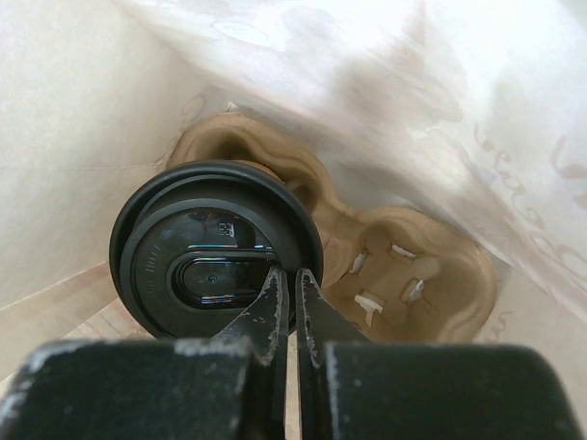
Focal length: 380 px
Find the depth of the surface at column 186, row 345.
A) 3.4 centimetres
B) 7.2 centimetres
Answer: A)
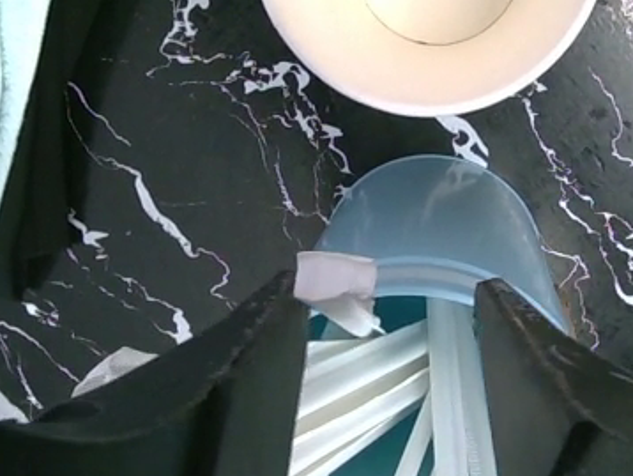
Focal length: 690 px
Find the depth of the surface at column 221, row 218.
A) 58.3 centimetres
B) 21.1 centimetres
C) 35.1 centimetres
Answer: C)
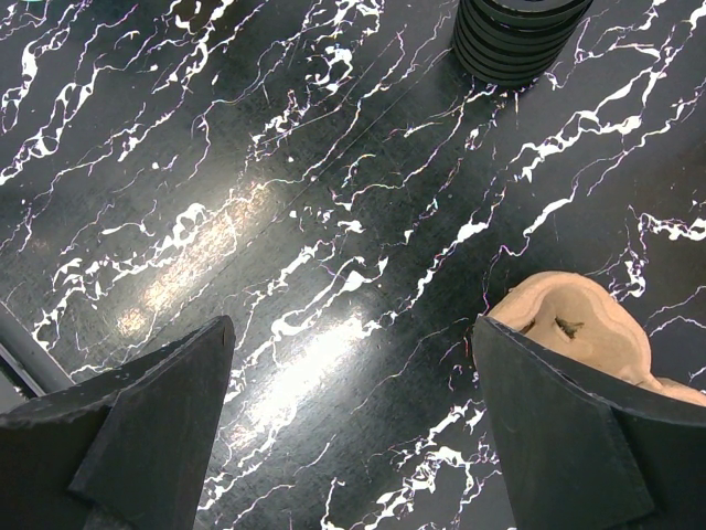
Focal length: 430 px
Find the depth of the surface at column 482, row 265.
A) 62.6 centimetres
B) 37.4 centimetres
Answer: B)
